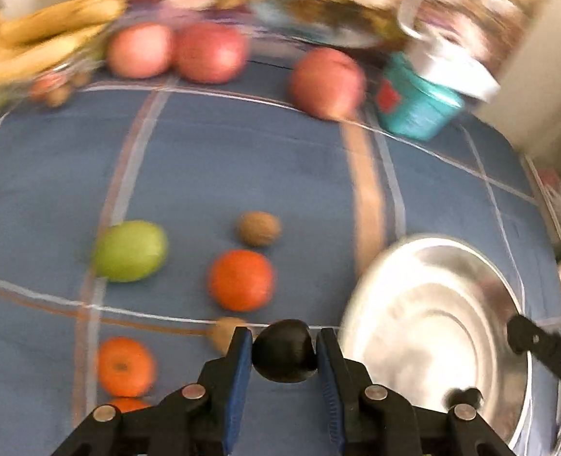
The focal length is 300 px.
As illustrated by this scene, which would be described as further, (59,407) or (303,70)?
(303,70)

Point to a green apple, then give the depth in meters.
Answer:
(130, 251), 0.159 meters

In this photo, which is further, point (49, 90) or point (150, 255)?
point (49, 90)

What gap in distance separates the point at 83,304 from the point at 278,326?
0.139 metres

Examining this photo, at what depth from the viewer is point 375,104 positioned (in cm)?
34.6

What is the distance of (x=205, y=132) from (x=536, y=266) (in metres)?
0.456

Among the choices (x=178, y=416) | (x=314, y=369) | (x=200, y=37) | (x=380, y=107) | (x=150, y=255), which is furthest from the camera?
(x=380, y=107)

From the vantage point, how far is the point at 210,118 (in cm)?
25.7

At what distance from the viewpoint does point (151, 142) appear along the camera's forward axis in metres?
0.229

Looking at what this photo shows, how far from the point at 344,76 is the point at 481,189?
0.786ft

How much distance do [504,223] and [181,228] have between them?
15.32 inches

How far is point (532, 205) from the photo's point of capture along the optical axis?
38.4 cm

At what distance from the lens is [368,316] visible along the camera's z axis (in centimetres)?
20.1

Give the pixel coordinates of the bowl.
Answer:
(436, 304)

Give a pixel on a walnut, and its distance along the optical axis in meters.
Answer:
(259, 229), 0.200 meters

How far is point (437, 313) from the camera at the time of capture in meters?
0.229

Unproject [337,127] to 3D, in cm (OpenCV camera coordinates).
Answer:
(5.9, -10.5, 29.5)

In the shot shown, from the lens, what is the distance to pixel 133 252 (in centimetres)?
16.0

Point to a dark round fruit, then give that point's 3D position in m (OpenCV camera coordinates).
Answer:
(286, 351), at (0.002, 0.047, 0.108)

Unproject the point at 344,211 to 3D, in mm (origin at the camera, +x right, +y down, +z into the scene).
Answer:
(52, -14, 242)

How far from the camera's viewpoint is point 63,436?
4.54 inches
